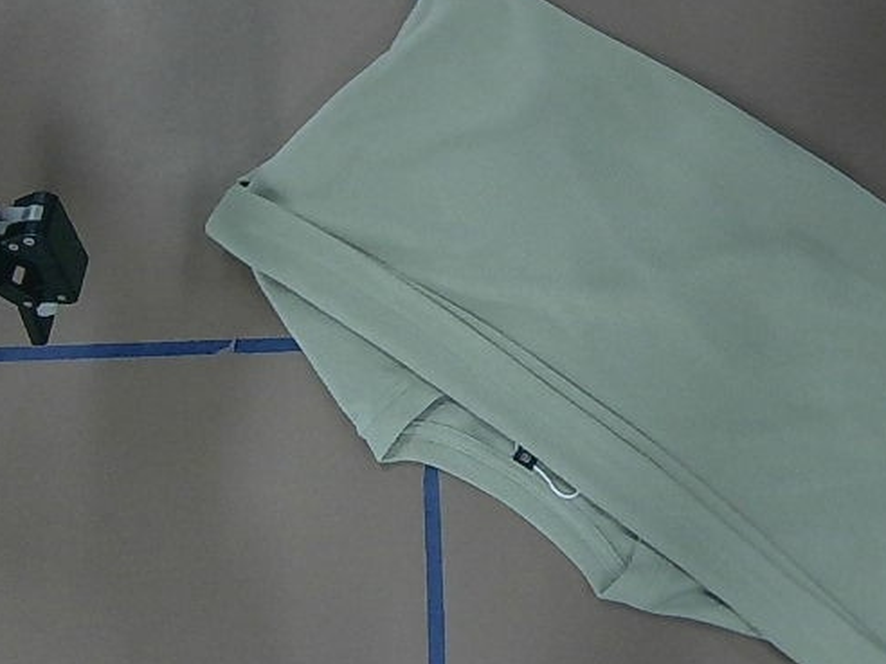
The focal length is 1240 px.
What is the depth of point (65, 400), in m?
0.810
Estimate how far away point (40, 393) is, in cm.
81.0
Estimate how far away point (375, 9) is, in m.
0.935
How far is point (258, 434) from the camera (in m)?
0.806
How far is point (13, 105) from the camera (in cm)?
89.2
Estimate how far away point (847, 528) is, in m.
0.782
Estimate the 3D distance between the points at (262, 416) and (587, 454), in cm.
21.3
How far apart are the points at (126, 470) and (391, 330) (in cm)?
18.9
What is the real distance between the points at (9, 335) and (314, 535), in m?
0.243
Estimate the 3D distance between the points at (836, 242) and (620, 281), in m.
0.152
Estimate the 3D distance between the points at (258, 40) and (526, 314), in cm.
29.1
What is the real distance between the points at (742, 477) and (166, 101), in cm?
48.1
